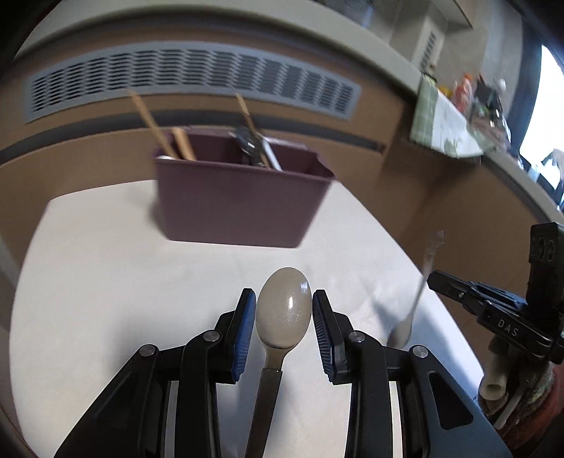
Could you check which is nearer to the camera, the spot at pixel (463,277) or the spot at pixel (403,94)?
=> That would be the spot at pixel (403,94).
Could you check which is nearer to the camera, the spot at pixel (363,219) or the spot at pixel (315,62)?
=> That would be the spot at pixel (315,62).
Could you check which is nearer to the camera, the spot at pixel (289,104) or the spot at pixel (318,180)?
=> That would be the spot at pixel (318,180).
